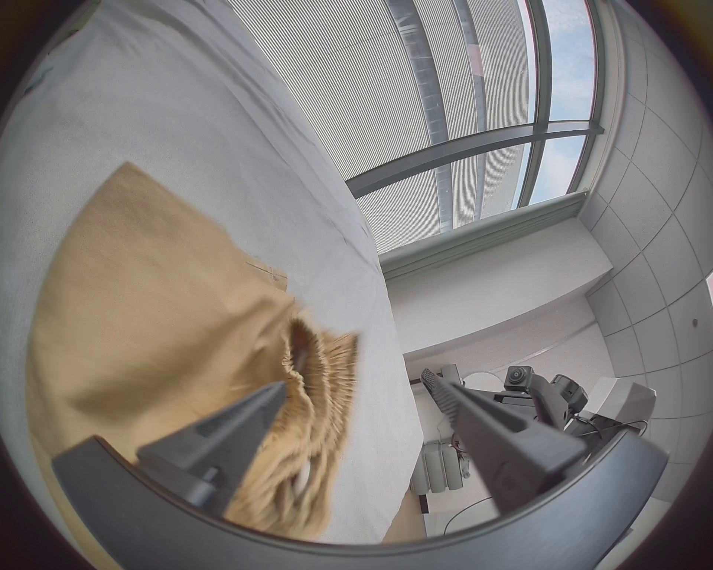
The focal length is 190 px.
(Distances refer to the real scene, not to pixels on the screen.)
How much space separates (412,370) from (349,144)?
2.324 metres

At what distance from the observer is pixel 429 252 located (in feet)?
5.698

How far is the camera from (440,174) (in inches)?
47.16

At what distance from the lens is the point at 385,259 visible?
1.756m

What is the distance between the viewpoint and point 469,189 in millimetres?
1330

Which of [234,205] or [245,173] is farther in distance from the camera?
[245,173]

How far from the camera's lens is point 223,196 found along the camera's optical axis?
181 mm

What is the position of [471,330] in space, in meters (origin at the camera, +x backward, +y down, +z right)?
(-1.643, 0.428, 1.090)

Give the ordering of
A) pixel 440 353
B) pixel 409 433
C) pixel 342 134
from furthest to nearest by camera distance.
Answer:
pixel 440 353 → pixel 342 134 → pixel 409 433

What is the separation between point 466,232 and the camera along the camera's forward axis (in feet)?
5.170

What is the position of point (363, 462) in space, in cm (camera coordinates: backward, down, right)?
(-25.4, 30.0, 1.1)

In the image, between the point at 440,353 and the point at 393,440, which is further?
the point at 440,353

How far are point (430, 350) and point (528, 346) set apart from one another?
55.05 inches

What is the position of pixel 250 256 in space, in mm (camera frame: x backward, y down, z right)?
(-192, -31, -115)

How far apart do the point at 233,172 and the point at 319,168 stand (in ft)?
1.673

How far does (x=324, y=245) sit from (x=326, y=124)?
3.129 ft

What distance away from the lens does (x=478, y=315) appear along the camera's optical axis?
1.661 metres

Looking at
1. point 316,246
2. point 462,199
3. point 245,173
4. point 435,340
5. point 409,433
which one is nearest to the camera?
point 245,173

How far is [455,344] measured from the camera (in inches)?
74.27

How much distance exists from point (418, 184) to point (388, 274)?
910mm

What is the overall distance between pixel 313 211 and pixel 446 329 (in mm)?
1729

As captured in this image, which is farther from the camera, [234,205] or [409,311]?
[409,311]

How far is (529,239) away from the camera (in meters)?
1.687
